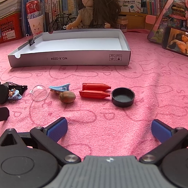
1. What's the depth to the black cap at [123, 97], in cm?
Approx. 19.3 centimetres.
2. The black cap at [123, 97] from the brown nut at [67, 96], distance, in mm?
Approx. 81 millimetres.
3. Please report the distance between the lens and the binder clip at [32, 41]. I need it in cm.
Approx. 38.9 centimetres.
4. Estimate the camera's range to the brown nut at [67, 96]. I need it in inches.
Approx. 7.3 inches.
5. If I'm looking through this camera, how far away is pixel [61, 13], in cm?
Approx. 56.3 centimetres.
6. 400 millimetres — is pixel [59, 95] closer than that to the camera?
Yes.
